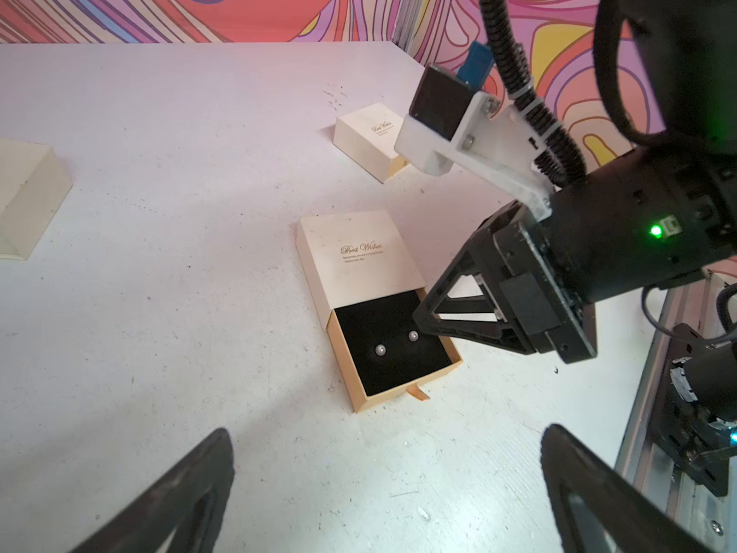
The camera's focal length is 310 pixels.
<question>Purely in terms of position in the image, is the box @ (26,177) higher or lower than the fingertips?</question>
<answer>higher</answer>
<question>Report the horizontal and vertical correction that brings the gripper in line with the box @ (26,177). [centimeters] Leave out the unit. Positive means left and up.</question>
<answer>24.6, 4.6</answer>
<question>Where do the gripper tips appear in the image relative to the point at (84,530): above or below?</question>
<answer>above</answer>
